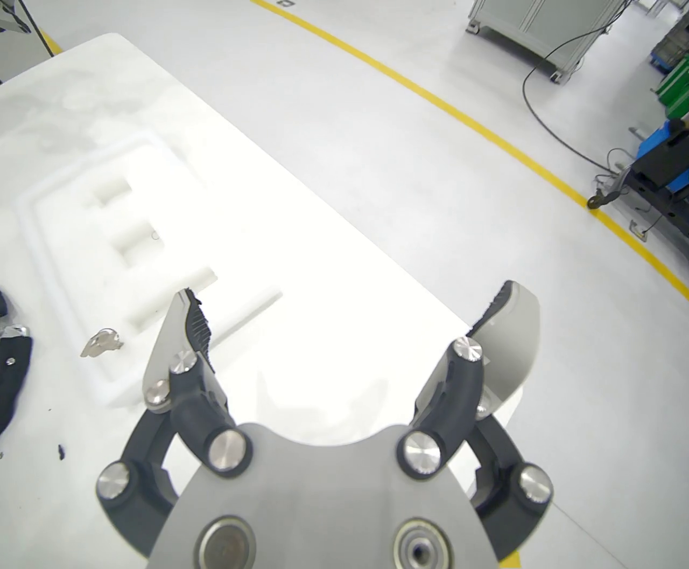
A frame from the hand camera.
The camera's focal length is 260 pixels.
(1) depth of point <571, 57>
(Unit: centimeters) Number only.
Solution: 172.7
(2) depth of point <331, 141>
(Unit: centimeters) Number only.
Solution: 124.9
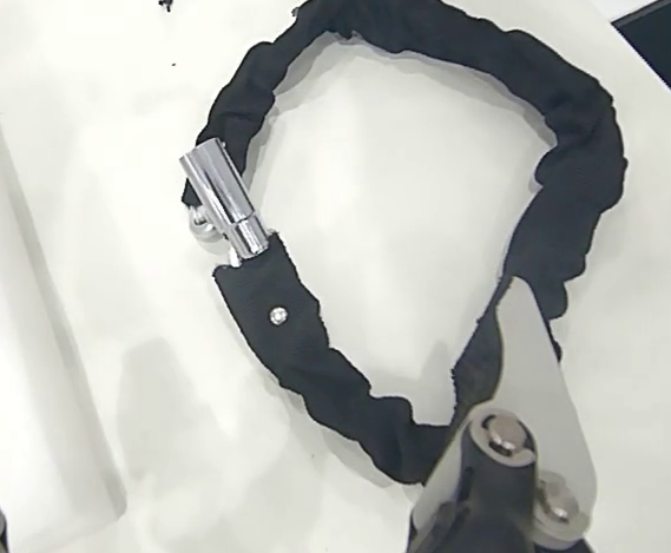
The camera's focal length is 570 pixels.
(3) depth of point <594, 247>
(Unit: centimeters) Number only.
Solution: 24.9
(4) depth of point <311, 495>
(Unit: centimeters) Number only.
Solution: 21.3
